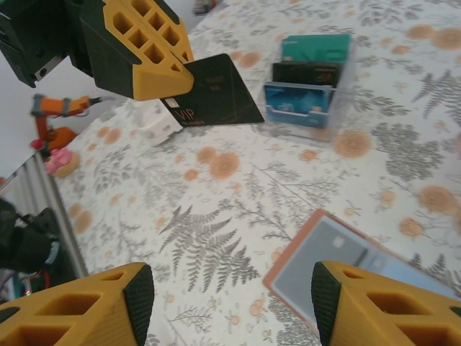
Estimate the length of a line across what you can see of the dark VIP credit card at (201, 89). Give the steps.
Actual size ~ 5.0 cm
Edges: (187, 63), (220, 124)
Size in the image = sqrt((220 - 187)**2 + (124 - 63)**2) = 69 px
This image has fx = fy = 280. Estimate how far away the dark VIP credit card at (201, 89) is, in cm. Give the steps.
Distance from the camera = focal length * actual size / size in the image = 280 * 5.0 / 69 = 20.3 cm
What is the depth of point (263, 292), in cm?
30.3
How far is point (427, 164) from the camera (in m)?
0.300
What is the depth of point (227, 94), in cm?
18.5
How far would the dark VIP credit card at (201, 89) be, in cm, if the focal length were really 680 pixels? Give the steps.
Distance from the camera = focal length * actual size / size in the image = 680 * 5.0 / 69 = 49.3 cm
